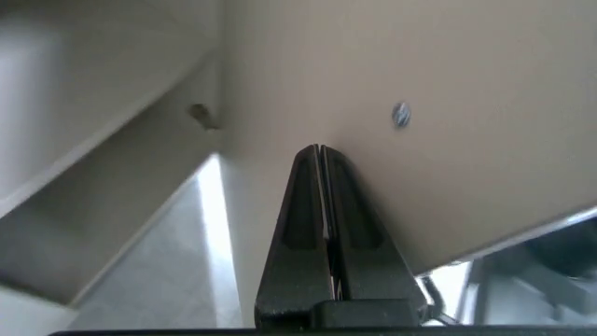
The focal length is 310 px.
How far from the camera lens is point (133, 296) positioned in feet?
2.03

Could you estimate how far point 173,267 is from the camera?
2.188ft

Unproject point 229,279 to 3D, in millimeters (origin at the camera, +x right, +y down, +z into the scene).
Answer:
(-156, 247, 699)

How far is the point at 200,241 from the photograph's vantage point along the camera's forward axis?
0.71 meters

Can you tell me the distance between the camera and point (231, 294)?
687 mm

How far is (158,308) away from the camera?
62.4cm

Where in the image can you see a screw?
[400,115]

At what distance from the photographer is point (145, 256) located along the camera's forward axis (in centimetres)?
65.4

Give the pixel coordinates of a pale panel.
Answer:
(485, 112)

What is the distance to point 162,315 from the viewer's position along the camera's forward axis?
0.62m

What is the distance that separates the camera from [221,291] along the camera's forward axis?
0.68m
